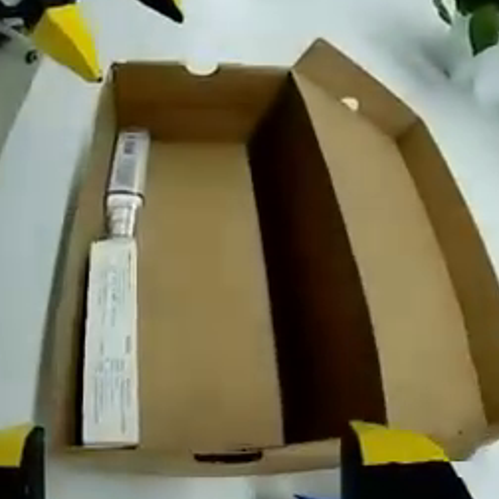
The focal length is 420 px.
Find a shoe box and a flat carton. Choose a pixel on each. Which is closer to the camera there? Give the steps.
Shoe box: at (270, 276), depth ≈ 30.9 cm
Flat carton: at (111, 339), depth ≈ 20.9 cm
Depths: 20.9 < 30.9
Answer: flat carton
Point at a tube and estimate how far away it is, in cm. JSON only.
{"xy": [125, 177], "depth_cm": 32.0}
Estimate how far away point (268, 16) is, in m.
0.59
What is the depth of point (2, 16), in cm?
188.7
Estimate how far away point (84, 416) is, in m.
0.18
